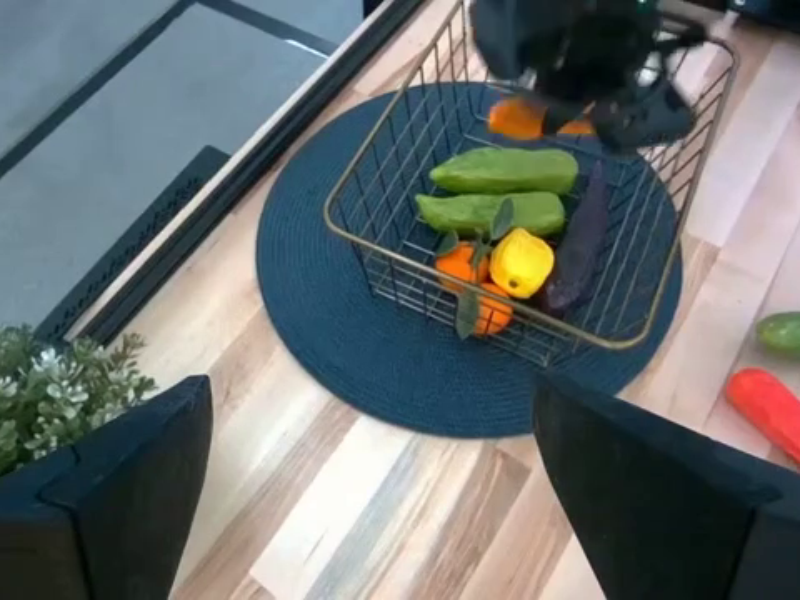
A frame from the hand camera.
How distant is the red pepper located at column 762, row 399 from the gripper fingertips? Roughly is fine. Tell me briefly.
approx 42 cm

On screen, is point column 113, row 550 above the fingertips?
No.

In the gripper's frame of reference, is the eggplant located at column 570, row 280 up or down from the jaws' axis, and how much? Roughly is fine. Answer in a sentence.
The gripper should go 7 cm down.

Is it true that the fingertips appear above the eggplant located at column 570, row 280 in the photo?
No.

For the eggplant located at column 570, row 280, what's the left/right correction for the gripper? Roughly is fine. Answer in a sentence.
My estimate is 19 cm right.

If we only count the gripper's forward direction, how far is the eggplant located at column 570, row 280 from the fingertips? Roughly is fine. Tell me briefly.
Looks like 32 cm.

